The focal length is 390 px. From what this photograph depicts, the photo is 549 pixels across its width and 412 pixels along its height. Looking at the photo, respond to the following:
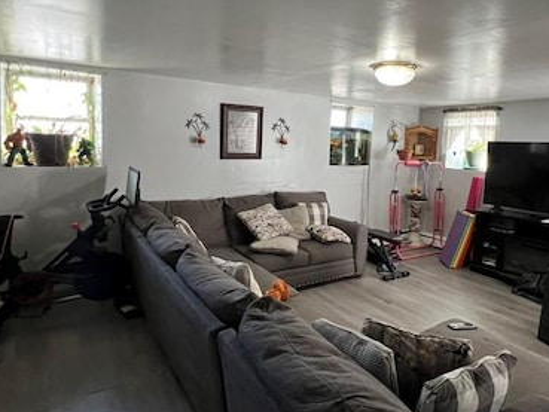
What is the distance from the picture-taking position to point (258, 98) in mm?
4742

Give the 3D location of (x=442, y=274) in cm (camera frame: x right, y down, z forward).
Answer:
(205, 82, 458)

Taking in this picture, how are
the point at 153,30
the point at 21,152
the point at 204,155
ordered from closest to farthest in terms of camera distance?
the point at 153,30
the point at 21,152
the point at 204,155

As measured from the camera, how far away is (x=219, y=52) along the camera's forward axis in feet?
9.57

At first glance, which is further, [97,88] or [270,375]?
[97,88]

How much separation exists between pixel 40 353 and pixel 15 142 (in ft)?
5.85

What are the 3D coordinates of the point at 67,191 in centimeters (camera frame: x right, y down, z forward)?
(-186, -16, 393)

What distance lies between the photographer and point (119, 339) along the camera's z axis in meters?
3.19

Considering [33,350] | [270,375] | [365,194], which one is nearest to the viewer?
[270,375]

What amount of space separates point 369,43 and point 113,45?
5.88ft

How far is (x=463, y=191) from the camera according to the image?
5.57 metres

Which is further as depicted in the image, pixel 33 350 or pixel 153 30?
pixel 33 350

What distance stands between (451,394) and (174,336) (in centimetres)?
161

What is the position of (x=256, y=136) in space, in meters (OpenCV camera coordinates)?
(-0.18, -0.87, 4.82)

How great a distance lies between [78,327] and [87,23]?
2.31 meters

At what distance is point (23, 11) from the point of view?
2.17m

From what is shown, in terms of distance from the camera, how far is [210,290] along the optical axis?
1.95 m

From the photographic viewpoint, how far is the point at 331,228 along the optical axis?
441cm

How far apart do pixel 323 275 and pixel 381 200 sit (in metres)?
2.46

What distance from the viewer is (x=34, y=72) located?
145 inches

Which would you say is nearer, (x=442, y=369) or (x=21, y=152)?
(x=442, y=369)

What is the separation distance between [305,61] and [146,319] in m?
2.38

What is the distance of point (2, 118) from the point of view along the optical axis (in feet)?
11.9
